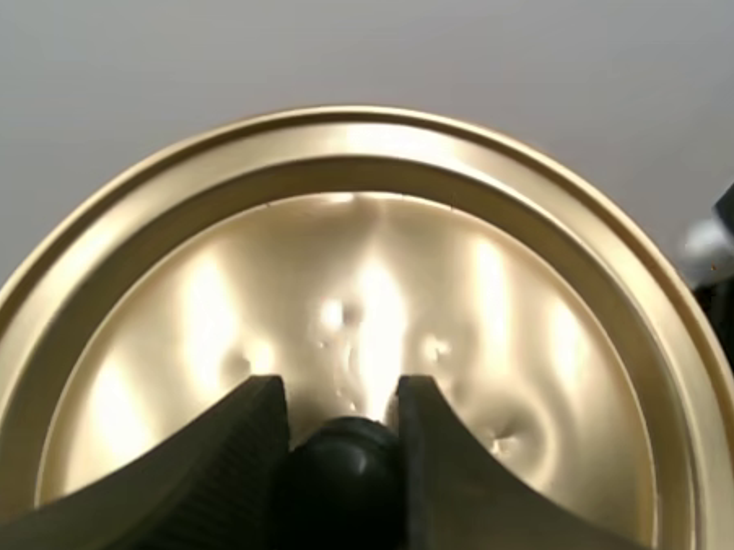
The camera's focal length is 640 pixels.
(1) In this picture, how far from the camera is the shiny lid at pixel (367, 293)? Use centimeters. No need to be exact. Digits only.
Solution: 15
(2) Guess how far the surface at (410, 425) is from the lens. Use centimeters. No need to be exact. Digits only.
Solution: 10
(3) Between the surface at (682, 342) and the shiny lid at pixel (367, 293), how far is it? Use centimeters. No need to be exact. Digits only.
Solution: 7
(4) What's the depth of the surface at (435, 296) in this frame? Use centimeters. No need to be exact. Digits only.
Solution: 15
(5) Does the surface at (209, 404) lie farther from the camera than the surface at (607, 139)?
Solution: No.
(6) How far is it from the surface at (598, 384) over to the surface at (435, 296)? Use centimeters. No need to be exact. Digits only.
Solution: 4
